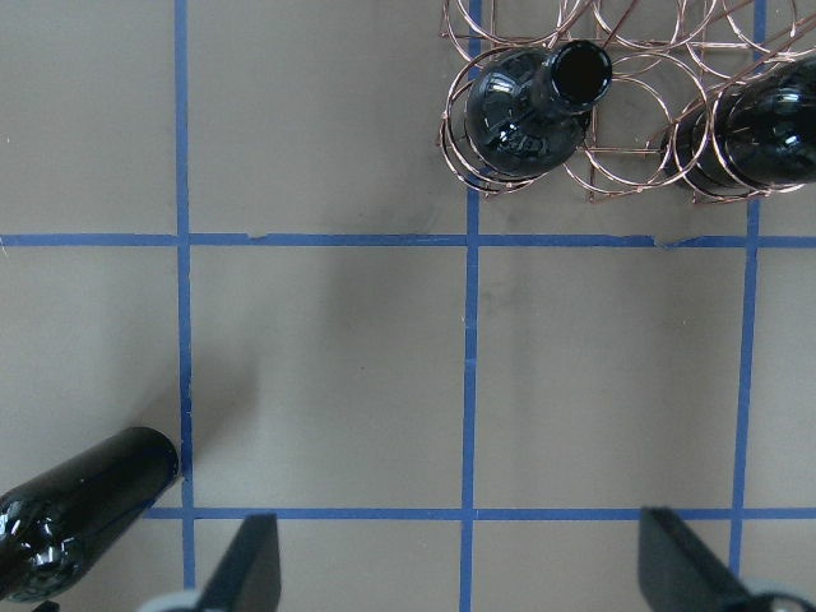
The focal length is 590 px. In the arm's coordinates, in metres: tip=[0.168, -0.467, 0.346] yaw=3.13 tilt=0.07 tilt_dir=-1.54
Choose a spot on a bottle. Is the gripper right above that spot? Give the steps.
Bottle: pixel (64, 517)
Spot straight below the gripper: (428, 365)
Offset right in the image ≈ -0.230 m
Offset up in the image ≈ -0.074 m
Image right, in the arm's axes = (cos(yaw), sin(yaw)) = (cos(3.13), sin(3.13)) = (-1.000, 0.012)
Image up, in the arm's axes = (-sin(yaw), cos(yaw)) = (-0.012, -1.000)
Move = offset right · image right + offset up · image up = -0.230 · (-1.000, 0.012) + (-0.074) · (-0.012, -1.000) = (0.231, 0.071) m
New position = tip + move = (0.168, -0.467) + (0.231, 0.071) = (0.399, -0.396) m
Length of the move = √(0.231² + 0.071²) = 0.242 m
Lined up (within 0.02 m)? 0.242 ≥ 0.02, so no
